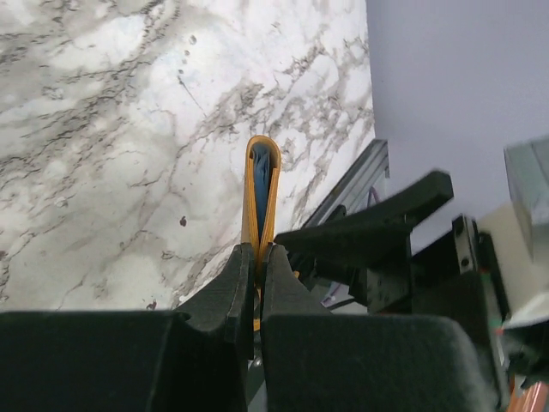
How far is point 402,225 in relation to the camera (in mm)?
212

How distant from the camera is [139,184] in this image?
26.5 cm

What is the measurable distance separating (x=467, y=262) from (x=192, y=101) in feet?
0.795

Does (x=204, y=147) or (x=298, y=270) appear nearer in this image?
(x=204, y=147)

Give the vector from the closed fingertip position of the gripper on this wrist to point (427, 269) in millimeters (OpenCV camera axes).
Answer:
(102, 18, 63)

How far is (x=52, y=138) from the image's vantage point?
210 mm

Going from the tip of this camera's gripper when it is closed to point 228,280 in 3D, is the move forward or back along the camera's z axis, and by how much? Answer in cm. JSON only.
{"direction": "back", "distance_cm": 4.8}

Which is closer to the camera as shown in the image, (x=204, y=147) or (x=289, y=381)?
(x=289, y=381)

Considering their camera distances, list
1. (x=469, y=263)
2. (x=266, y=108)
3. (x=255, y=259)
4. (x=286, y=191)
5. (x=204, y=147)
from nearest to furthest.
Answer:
(x=255, y=259) → (x=469, y=263) → (x=204, y=147) → (x=266, y=108) → (x=286, y=191)

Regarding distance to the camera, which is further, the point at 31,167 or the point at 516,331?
the point at 31,167

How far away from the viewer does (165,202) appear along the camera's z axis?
28.8cm

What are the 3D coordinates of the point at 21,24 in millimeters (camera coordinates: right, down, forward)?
(-144, -104, 188)

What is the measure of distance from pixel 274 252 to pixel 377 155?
597 millimetres

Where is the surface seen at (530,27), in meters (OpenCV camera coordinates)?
(0.353, -0.255, 0.465)

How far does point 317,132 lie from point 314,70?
0.271ft

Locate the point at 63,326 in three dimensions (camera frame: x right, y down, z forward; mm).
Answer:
(-21, 12, 33)

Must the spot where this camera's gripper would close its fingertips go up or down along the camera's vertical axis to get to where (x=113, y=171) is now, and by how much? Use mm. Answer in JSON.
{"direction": "up", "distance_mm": 47}

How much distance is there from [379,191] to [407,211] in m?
0.543

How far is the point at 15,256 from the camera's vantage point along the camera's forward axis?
20.5 cm

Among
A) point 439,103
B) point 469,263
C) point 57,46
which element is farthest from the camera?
point 439,103

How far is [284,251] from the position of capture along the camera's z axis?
13.4 centimetres

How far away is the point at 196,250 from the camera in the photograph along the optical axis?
1.078ft

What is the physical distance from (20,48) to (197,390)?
0.739ft

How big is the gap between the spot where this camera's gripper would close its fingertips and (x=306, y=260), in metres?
0.351

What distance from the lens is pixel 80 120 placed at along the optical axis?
22.1cm

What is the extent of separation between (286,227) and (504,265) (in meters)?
0.312

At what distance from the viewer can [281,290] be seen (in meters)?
0.092
